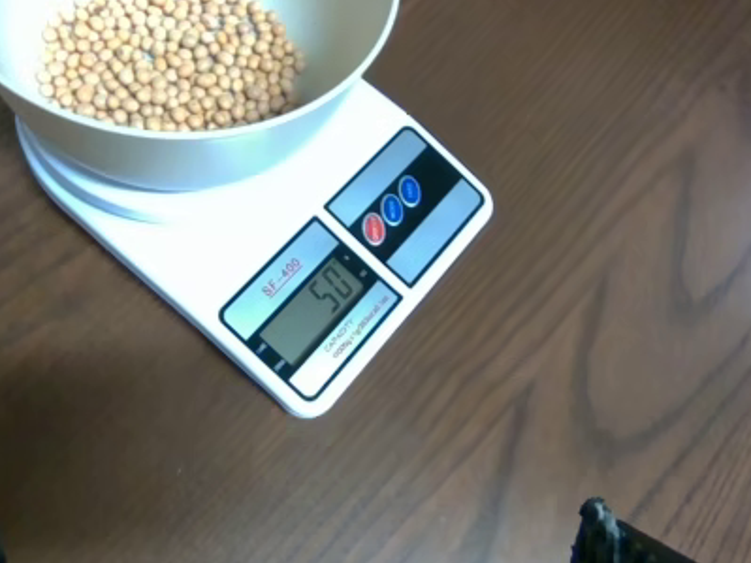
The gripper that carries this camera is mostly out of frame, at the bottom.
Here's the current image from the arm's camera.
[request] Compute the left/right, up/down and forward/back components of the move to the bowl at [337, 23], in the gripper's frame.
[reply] 0.020 m right, then 0.076 m up, then 0.217 m forward
